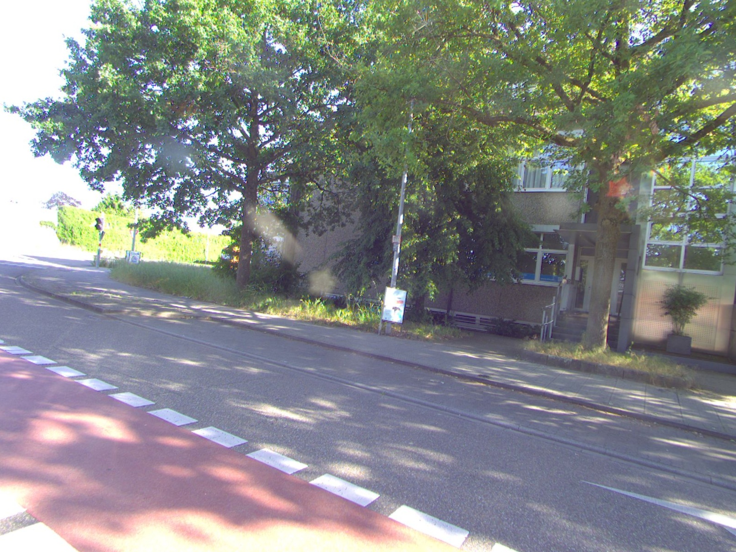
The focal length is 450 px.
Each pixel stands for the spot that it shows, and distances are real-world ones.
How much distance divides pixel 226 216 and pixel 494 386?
655 inches

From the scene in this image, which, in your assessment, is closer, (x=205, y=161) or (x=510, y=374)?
(x=510, y=374)

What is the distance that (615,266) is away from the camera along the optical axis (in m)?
10.3

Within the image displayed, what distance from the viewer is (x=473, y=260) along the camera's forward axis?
17.1 metres

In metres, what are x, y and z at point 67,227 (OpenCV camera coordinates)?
(-39.61, -6.21, 60.77)

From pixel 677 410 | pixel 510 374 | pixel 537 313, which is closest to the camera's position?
pixel 677 410

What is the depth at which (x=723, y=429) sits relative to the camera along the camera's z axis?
254 inches

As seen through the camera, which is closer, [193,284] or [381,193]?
[381,193]

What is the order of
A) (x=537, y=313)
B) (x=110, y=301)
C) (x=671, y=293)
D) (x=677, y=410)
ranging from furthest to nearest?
(x=537, y=313)
(x=671, y=293)
(x=110, y=301)
(x=677, y=410)

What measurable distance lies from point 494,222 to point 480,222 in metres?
2.55

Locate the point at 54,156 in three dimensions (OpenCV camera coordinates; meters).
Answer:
(-9.21, -3.39, 13.60)

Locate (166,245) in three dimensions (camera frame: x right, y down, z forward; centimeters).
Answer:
(-3225, -471, 7355)

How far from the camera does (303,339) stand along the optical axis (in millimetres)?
10295

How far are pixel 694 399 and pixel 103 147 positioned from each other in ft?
49.9

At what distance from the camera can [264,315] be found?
13.4 m

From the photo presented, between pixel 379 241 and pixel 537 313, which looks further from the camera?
pixel 537 313

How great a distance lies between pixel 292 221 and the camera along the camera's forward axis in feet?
74.7

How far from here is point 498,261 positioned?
14989 mm

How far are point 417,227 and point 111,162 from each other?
35.8ft

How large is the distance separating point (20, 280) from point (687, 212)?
2292 centimetres

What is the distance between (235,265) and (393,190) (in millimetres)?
8975

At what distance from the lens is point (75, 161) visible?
14572mm

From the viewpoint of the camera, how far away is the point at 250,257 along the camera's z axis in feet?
54.7
